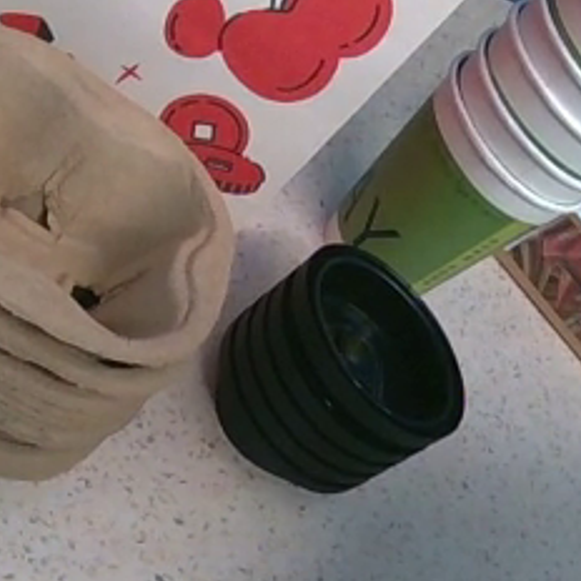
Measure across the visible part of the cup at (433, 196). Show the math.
True size ≈ 6.9 cm
Edges: (387, 150), (490, 252)
Size in the image = sqrt((490 - 387)^2 + (252 - 150)^2) = 145 px
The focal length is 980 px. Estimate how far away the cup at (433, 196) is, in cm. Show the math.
Depth = focal length * true size / size in the image = 980 * 6.9 / 145 = 46.6 cm
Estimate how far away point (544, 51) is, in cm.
38.3
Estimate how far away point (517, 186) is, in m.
0.416
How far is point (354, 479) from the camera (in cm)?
39.7
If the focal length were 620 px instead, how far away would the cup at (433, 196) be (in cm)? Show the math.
Depth = focal length * true size / size in the image = 620 * 6.9 / 145 = 29.5 cm
